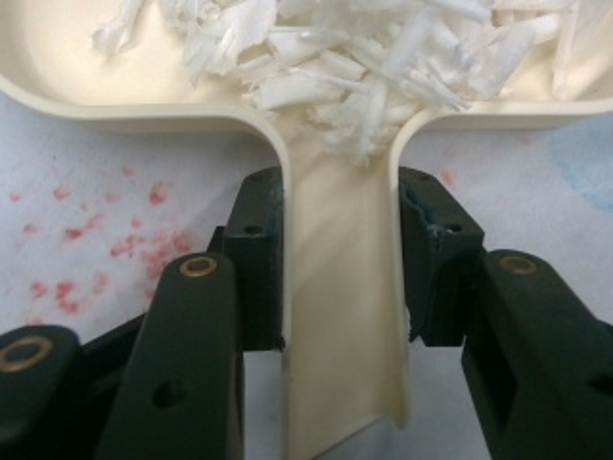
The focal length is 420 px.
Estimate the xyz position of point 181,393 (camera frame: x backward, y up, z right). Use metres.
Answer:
(-0.049, -0.019, -0.015)

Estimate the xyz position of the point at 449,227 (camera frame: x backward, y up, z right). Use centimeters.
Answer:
(-7.3, 0.1, 2.5)

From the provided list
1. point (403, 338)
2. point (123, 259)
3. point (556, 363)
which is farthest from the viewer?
point (123, 259)

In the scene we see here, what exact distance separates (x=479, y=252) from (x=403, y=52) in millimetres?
45

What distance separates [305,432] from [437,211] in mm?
59

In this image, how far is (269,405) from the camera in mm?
110

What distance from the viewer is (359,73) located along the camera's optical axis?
92 mm

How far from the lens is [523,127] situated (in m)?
0.11

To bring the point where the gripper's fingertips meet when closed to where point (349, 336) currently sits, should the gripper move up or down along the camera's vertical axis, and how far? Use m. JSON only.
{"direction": "down", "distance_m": 0.030}

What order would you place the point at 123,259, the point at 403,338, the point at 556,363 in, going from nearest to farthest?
the point at 556,363, the point at 403,338, the point at 123,259

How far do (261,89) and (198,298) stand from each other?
53 millimetres

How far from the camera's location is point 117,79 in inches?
4.15

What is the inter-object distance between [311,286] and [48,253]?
73 mm

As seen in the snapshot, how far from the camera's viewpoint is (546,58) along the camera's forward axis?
10.1 cm

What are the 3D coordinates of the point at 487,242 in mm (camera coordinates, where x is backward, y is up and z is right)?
(-110, -3, 48)

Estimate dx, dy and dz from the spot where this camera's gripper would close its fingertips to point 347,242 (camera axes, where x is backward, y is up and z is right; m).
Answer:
(0.008, -0.008, 0.003)

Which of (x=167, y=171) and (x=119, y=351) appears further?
(x=167, y=171)

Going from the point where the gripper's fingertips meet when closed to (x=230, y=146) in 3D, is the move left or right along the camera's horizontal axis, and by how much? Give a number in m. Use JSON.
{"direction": "left", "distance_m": 0.027}

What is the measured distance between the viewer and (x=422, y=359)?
4.14 inches

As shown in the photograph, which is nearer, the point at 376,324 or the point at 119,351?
the point at 119,351

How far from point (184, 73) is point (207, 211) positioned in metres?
0.04

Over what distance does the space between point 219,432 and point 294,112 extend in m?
0.07

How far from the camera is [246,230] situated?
0.07 metres

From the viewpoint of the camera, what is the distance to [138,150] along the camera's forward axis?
115mm

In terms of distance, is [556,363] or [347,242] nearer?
[556,363]

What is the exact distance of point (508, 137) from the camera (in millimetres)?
112

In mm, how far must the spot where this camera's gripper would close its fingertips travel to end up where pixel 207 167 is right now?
36
